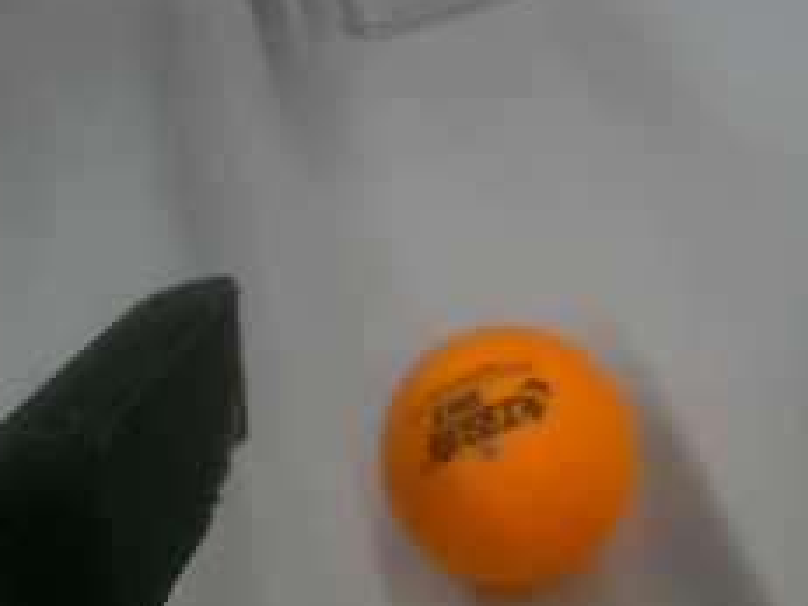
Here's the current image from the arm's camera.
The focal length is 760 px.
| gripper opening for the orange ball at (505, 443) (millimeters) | 36 |
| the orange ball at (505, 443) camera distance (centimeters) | 10.2 |
